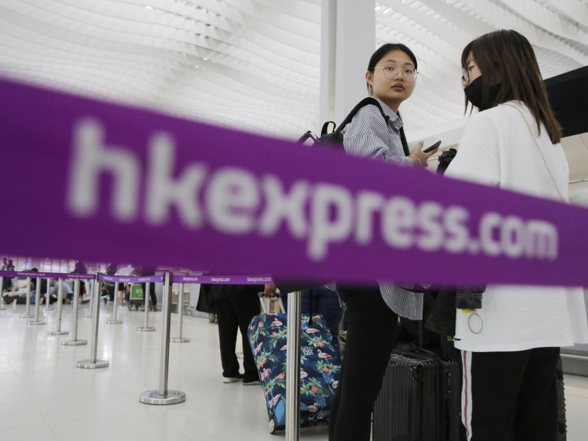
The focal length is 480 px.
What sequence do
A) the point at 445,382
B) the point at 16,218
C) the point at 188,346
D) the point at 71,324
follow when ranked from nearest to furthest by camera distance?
the point at 16,218 < the point at 445,382 < the point at 188,346 < the point at 71,324

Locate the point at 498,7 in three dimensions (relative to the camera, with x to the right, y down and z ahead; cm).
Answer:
(438, -455, 1024)

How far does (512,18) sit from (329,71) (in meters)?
8.78

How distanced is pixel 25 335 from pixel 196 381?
3.50 metres

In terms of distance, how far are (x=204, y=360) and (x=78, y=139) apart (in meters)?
4.44

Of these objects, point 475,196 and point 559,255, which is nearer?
point 475,196

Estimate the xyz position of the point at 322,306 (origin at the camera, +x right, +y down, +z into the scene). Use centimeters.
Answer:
(19, 57, 315)

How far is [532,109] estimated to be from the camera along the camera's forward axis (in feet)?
3.91

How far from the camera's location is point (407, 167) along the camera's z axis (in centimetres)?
55

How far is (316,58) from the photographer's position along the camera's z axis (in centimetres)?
1280

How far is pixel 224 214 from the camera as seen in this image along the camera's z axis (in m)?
0.44

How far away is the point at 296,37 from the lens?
11726 millimetres

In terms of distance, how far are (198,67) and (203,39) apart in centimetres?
196

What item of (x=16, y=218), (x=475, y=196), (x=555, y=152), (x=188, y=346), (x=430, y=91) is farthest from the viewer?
(x=430, y=91)

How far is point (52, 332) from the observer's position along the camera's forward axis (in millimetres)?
6161

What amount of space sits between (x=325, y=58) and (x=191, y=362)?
9.76ft

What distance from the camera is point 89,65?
13.3 meters

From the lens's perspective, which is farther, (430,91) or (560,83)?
(430,91)

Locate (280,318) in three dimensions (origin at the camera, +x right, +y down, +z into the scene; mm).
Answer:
(-86, 608, 2980)

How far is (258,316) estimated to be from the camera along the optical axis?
3013 millimetres

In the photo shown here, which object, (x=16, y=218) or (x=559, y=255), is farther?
(x=559, y=255)

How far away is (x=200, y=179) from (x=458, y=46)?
12.6 m

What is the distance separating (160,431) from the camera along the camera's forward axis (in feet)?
7.68
